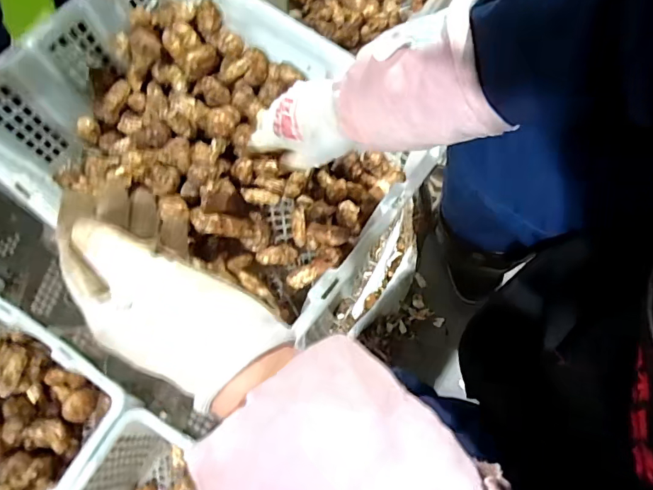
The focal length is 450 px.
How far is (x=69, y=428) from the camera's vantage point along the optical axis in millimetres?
743

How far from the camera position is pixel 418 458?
21.2cm

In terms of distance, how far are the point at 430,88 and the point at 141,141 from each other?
435 mm

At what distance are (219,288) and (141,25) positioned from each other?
0.52m

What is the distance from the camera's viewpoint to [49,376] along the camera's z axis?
0.78 meters

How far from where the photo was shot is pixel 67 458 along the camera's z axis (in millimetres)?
737

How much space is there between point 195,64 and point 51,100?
198 millimetres

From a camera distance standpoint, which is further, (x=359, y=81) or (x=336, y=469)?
(x=359, y=81)

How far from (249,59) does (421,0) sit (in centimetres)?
65.3

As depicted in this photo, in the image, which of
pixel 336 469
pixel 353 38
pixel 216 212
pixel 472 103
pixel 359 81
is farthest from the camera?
pixel 353 38

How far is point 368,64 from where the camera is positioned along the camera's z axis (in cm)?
36.4

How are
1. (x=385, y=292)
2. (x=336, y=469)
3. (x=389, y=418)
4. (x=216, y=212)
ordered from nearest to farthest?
(x=336, y=469)
(x=389, y=418)
(x=216, y=212)
(x=385, y=292)

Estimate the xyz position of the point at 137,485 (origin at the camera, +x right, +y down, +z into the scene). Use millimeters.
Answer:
(-300, 382, 736)

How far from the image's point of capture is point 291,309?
58.8cm

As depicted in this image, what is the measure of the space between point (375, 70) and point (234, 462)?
299mm

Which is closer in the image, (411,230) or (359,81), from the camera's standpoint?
(359,81)

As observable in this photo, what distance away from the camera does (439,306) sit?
2.743 ft

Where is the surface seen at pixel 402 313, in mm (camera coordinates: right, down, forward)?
(137, 122, 815)

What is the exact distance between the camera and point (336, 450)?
0.20 metres

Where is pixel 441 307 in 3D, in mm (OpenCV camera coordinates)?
(212, 115, 833)

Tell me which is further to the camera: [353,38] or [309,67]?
[353,38]

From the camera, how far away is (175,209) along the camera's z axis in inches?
21.11

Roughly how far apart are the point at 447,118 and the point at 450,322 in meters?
0.55
